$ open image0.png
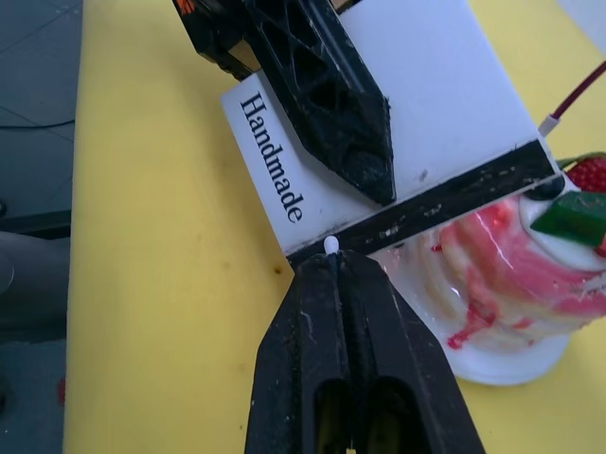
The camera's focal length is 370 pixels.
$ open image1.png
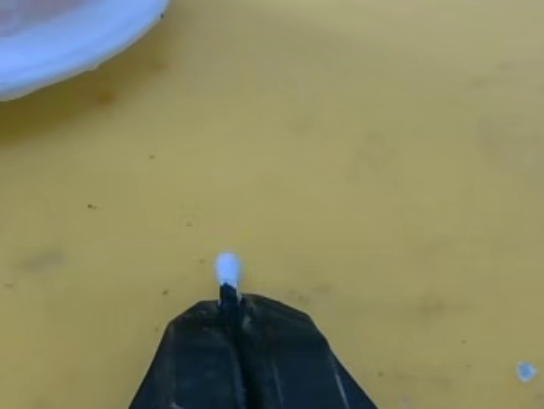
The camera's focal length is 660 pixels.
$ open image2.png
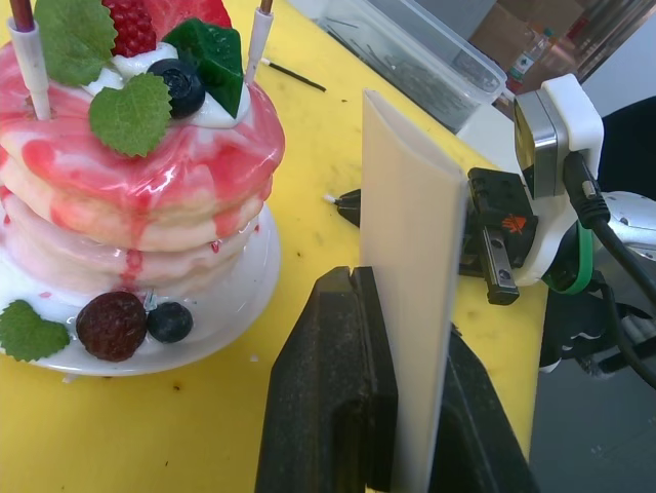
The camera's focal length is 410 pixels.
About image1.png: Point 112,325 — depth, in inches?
Roughly 4.0 inches.

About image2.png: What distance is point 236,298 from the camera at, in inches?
Roughly 5.5 inches.

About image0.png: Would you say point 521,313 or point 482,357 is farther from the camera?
Point 482,357.

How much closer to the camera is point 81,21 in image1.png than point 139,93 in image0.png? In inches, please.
3.1 inches.

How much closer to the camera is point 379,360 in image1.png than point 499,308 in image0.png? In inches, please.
2.0 inches.

